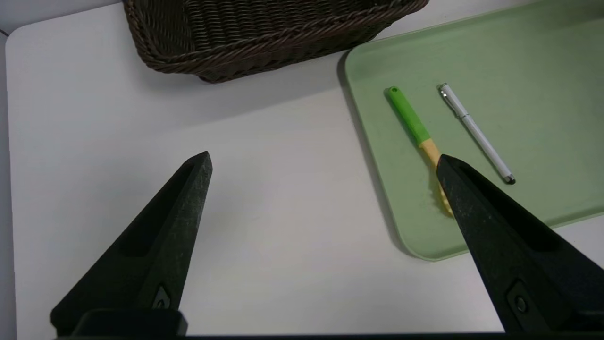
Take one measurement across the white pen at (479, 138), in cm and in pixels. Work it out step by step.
True size: about 13.8 cm
Edge pixels: (441, 85), (512, 184)
Size in the image = sqrt((512 - 441)^2 + (184 - 85)^2) = 122 px
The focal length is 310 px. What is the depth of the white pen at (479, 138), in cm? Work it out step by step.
Distance from the camera = focal length * true size / size in the image = 310 * 13.8 / 122 = 35.1 cm
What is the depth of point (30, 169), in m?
0.37
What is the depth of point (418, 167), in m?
0.35
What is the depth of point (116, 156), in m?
0.37
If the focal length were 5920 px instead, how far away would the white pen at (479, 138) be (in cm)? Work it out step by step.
Distance from the camera = focal length * true size / size in the image = 5920 * 13.8 / 122 = 669.6 cm
